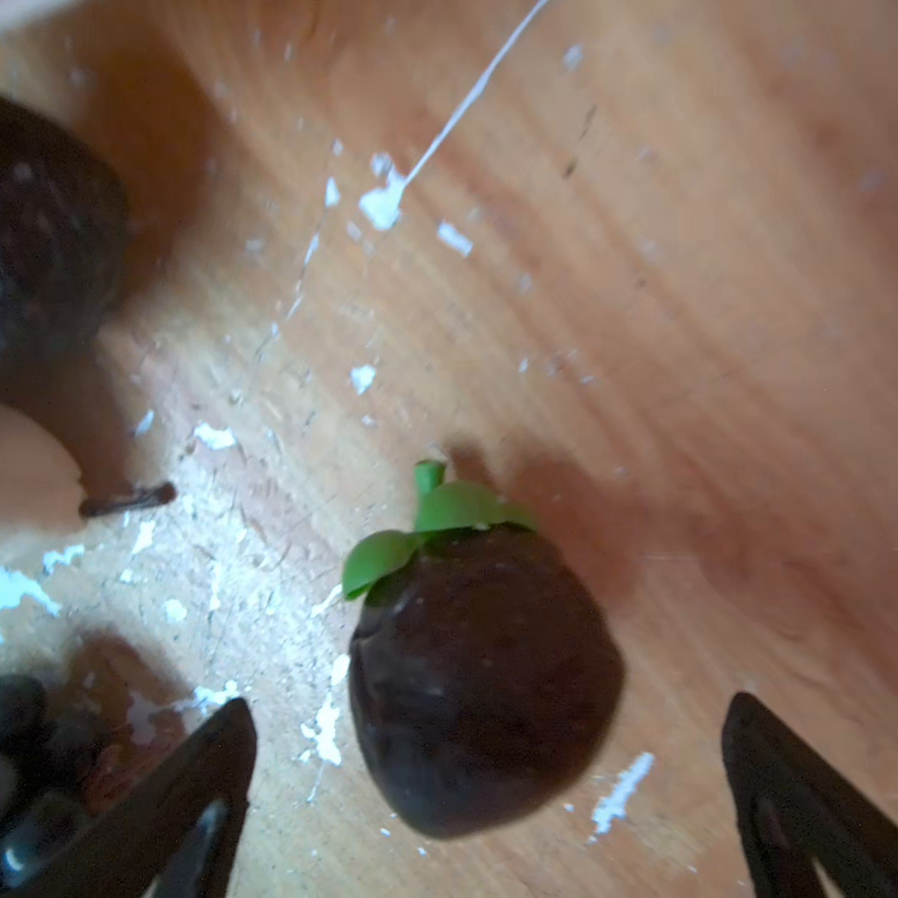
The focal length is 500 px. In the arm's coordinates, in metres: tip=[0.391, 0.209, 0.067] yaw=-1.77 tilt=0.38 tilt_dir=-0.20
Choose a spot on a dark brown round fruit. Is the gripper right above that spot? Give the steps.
Dark brown round fruit: at (483, 747)
Spot straight below the gripper: (493, 724)
Error right in the picture ~ -0.001 m
Error up in the picture ~ 0.002 m
Picture right, in the arm's axes = (cos(yaw), sin(yaw)) = (cos(-1.77), sin(-1.77)) = (-0.198, -0.980)
Picture up, in the arm's axes = (-sin(yaw), cos(yaw)) = (0.980, -0.198)
Move = error right * picture right + error up * picture up = -0.001 * (-0.198, -0.980) + 0.002 * (0.980, -0.198) = (0.002, 0.001) m
Target = tip + move = (0.391, 0.209) + (0.002, 0.001) = (0.393, 0.210) m
Length of the move = sqrt(0.002**2 + 0.001**2) = 0.002 m
Lined up (within 0.02 m)? 0.002 < 0.02, so yes
